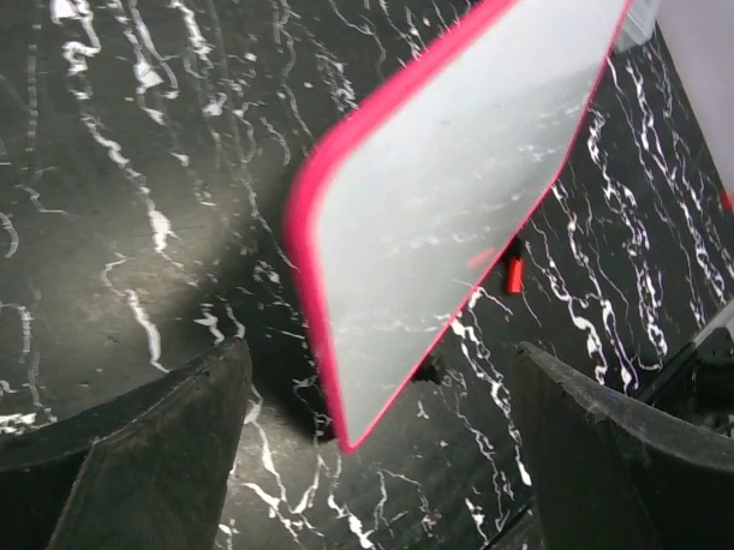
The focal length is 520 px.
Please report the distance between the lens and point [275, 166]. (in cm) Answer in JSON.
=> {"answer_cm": 39.9}
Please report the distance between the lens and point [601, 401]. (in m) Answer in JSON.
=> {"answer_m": 0.092}
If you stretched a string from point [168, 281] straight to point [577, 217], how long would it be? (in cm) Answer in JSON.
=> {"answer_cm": 41.7}
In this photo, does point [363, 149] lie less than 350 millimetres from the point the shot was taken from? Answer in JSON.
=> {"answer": true}
